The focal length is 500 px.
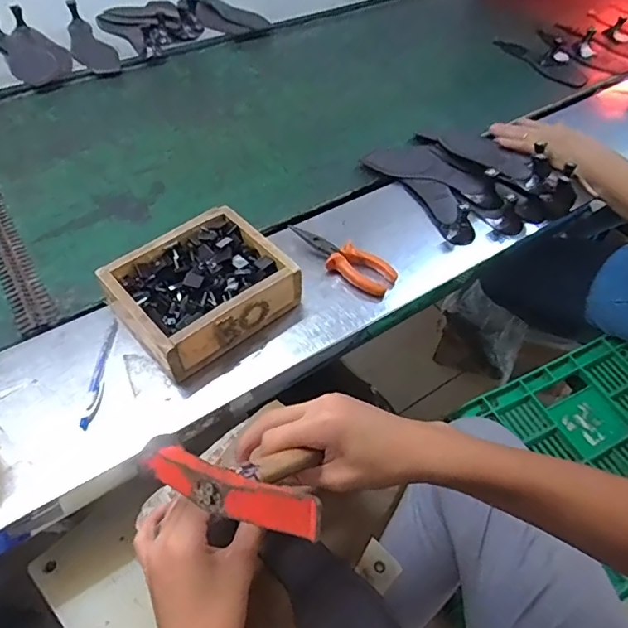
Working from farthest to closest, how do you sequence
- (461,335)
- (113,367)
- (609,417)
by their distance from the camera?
(461,335) → (609,417) → (113,367)

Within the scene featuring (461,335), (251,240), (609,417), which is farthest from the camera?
(461,335)

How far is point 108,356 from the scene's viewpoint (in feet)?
1.82

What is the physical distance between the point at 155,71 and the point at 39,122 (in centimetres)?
25.6

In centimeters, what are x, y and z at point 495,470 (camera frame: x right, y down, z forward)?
(13.5, 11.6, 37.5)

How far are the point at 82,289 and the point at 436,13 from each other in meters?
0.98

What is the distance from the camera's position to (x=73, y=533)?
555mm

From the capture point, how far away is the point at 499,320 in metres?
1.29

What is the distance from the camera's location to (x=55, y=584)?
52.1 cm

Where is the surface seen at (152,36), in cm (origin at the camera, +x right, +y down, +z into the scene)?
(-32.1, -55.1, 100.1)

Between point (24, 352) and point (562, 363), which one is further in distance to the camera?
point (562, 363)

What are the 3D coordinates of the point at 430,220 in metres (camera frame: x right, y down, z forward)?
(0.165, -0.132, 0.715)

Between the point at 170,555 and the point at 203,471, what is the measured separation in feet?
0.23

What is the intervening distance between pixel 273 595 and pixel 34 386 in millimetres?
330

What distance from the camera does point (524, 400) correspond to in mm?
785

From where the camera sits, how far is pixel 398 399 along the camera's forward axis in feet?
4.92

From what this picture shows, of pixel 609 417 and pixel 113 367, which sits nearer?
pixel 113 367

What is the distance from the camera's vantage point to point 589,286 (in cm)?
84.8

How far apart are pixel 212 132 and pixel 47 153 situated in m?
0.27

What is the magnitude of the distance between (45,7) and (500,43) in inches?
55.57

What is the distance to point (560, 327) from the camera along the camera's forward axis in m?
0.97

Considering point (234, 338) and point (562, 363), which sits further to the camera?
point (562, 363)

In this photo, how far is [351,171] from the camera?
81.2 cm
